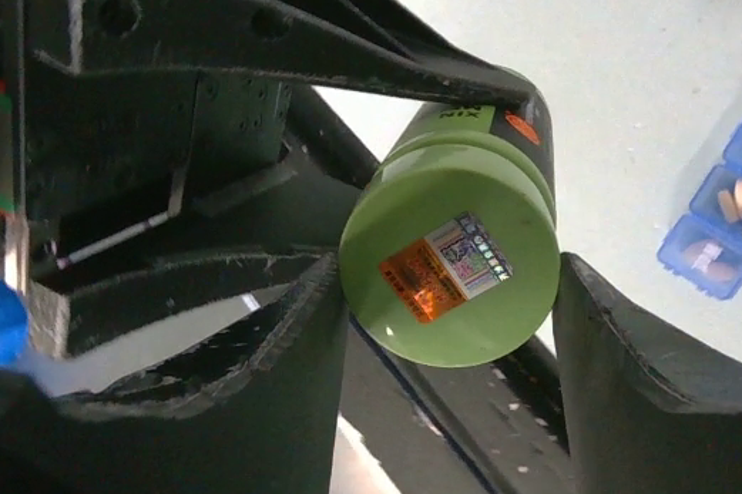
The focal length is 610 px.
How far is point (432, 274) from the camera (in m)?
0.135
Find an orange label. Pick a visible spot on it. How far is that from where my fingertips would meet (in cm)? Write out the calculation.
Where the fingertips would meet: at (452, 266), depth: about 14.9 cm
Orange label: at (417, 278), depth: about 13.5 cm
Forward = object depth - fingertip depth = 13.5 - 14.9 = -1.4 cm
Right of the fingertips: about -0.8 cm
Down from the fingertips: about 0.1 cm
Distance = sqrt(forward^2 + right^2 + down^2) = sqrt((-1.4)^2 + (-0.8)^2 + 0.1^2) = 1.6 cm
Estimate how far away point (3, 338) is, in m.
0.596
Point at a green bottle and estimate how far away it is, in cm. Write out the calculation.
Position in the image: (447, 239)
Opposite edges: (342, 236), (554, 223)
Size in pixels = sqrt((554 - 342)^2 + (236 - 223)^2) = 212 px
Physical size: about 4.6 cm
Depth = focal length * physical size / size in pixels = 610 * 4.6 / 212 = 13.2 cm
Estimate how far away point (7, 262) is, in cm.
14.1
